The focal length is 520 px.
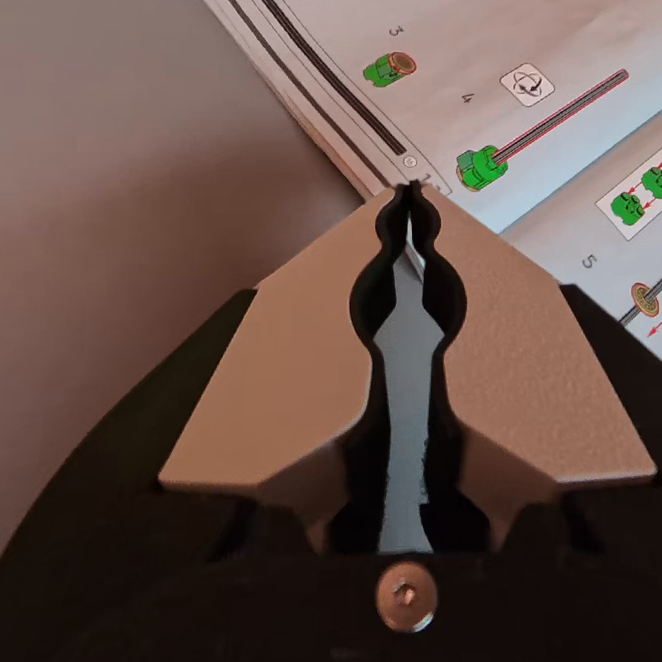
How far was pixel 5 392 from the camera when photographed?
16.0 centimetres

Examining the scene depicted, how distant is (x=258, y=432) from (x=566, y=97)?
0.546 ft

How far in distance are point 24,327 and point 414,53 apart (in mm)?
153

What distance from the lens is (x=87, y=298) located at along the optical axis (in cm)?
16.5

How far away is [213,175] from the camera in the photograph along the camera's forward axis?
172 millimetres

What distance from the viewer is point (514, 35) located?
6.90 inches

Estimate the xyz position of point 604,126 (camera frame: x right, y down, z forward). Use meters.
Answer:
(0.106, -0.079, 0.175)

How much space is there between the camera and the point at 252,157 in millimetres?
174

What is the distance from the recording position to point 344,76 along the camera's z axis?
17.6cm

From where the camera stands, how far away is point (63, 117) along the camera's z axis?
17.2 cm

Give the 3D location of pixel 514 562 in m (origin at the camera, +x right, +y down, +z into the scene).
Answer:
(0.019, 0.023, 0.056)

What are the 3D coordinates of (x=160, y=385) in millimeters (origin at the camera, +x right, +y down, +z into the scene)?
(-24, 6, 85)

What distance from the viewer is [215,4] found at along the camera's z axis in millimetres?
181

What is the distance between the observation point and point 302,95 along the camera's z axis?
0.573 feet
